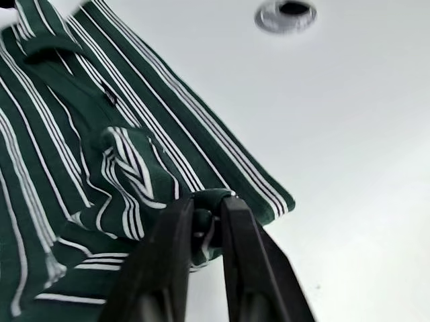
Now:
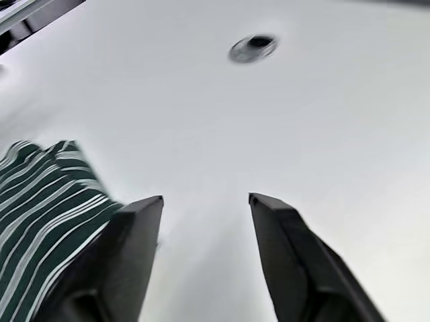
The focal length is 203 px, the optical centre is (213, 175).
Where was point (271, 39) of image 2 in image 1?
[308, 7]
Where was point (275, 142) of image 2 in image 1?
[298, 148]
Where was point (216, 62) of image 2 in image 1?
[238, 24]
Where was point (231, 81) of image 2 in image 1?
[255, 55]
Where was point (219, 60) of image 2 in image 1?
[243, 21]
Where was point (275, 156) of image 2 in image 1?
[295, 166]
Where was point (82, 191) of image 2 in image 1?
moved
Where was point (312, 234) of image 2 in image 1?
on the gripper
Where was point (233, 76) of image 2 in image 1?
[259, 48]
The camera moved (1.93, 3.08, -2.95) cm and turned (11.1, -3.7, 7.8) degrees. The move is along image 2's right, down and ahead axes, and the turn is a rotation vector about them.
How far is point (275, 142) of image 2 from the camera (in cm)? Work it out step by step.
Match in image 1: (298, 148)
Lens distortion: small
With the camera's turn undone = (298, 148) rotated by (-11.1, 3.7, -7.8) degrees = (311, 175)
Disparity in x = 311 - 275 = 36 px
Pixels from centre = 311 - 213 = 98 px
Depth = (focal length × move right - pixels from centre × move ahead) / disparity = (203 × 1.93 - 98 × (-2.95)) / 36 = (391.79 - (-289.1)) / 36 = 680.89 / 36 = 18.9 cm
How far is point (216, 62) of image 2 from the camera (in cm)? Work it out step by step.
Match in image 1: (238, 24)
Lens distortion: small
With the camera's turn undone = (238, 24) rotated by (-11.1, 3.7, -7.8) degrees = (232, 75)
Disparity in x = 232 - 216 = 16 px
Pixels from centre = 232 - 213 = 19 px
Depth = (focal length × move right - pixels from centre × move ahead) / disparity = (203 × 1.93 - 19 × (-2.95)) / 16 = (391.79 - (-56.05)) / 16 = 447.84 / 16 = 28.0 cm
